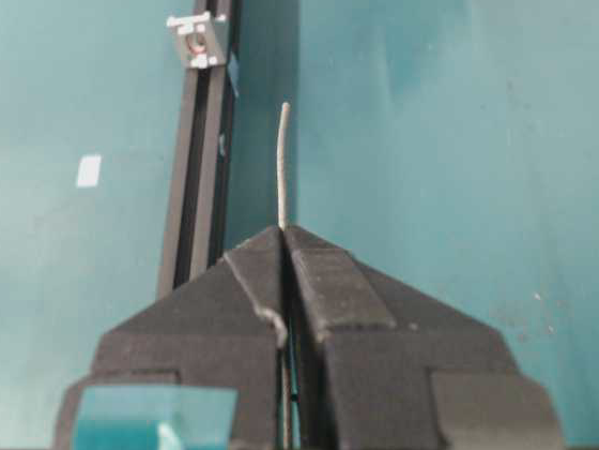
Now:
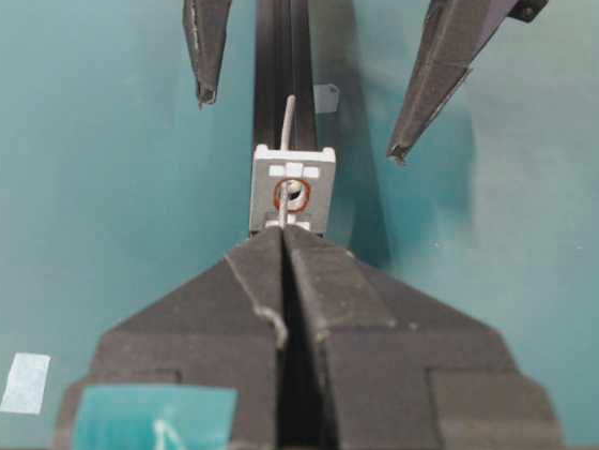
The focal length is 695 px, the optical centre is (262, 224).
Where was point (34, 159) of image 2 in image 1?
[84, 50]
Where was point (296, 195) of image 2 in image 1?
[197, 44]
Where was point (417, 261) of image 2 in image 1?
[314, 75]
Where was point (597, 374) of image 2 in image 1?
[417, 127]
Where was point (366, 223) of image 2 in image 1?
[285, 56]
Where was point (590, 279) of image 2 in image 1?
[430, 68]
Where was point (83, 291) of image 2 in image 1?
[115, 123]
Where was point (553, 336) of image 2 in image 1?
[394, 108]
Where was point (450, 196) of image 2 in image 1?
[345, 28]
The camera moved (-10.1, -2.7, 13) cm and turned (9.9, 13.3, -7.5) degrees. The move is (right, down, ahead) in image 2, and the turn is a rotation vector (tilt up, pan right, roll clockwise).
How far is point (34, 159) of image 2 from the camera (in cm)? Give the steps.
Same point in image 1: (84, 50)
Lens distortion: small
Corrected for the turn = (84, 50) rotated by (-9.9, -13.3, 7.5) degrees = (-74, 130)
Shift in x = -74 - 34 = -108 px
Pixels from centre = -74 - 262 = -336 px
Depth = (focal length * move right - pixels from centre * move ahead) / shift = (695 * (-10.1) - (-336) * 13) / (-108) = (-7019.5 - (-4368)) / (-108) = -2651.5 / (-108) = 24.6 cm
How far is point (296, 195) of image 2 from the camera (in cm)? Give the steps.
Same point in image 1: (197, 44)
Lens distortion: small
Corrected for the turn = (197, 44) rotated by (-9.9, -13.3, 7.5) degrees = (49, 145)
Shift in x = 49 - 296 = -247 px
Pixels from centre = 49 - 262 = -213 px
Depth = (focal length * move right - pixels from centre * move ahead) / shift = (695 * (-10.1) - (-213) * 13) / (-247) = (-7019.5 - (-2769)) / (-247) = -4250.5 / (-247) = 17.2 cm
